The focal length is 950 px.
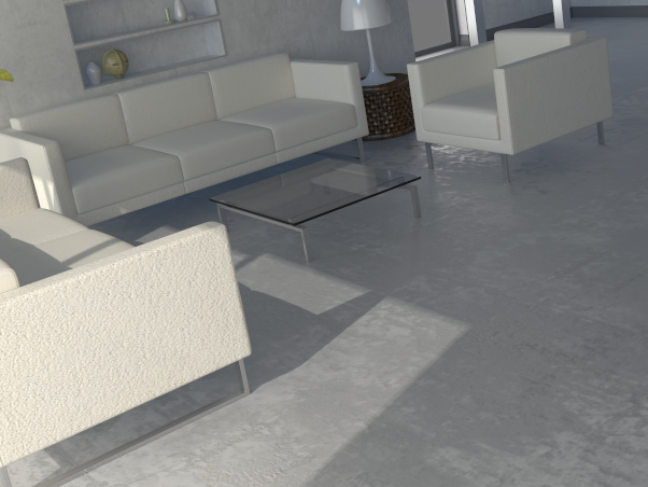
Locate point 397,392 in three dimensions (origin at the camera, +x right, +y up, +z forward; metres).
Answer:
(0.23, -0.46, 2.97)

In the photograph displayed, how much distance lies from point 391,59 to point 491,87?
1.59 metres

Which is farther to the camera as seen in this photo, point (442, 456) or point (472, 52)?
point (472, 52)

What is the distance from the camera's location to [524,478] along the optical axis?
7.97 ft

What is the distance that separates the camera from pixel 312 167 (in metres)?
4.99

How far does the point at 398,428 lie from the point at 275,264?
161 cm

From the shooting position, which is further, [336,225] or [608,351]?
[336,225]

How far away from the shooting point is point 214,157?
5.08 m

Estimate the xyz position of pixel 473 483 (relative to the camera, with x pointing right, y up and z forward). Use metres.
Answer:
(0.38, -0.61, 2.46)

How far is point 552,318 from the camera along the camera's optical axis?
3261 millimetres

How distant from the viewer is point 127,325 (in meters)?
2.79

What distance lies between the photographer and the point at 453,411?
2.81 metres

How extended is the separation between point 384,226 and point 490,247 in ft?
2.12

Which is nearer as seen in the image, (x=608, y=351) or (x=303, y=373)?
(x=608, y=351)

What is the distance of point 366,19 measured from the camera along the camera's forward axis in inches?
233

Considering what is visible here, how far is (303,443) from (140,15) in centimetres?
375

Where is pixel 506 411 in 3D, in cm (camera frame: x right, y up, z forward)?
(53, -48, 275)

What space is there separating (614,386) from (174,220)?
2.97 m

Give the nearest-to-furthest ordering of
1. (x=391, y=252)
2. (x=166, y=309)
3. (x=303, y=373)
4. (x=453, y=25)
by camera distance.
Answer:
(x=166, y=309) → (x=303, y=373) → (x=391, y=252) → (x=453, y=25)

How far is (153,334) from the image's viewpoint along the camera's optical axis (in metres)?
2.84

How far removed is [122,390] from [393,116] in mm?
3658

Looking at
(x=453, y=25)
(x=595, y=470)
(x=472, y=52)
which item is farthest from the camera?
(x=453, y=25)

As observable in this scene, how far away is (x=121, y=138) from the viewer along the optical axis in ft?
17.8
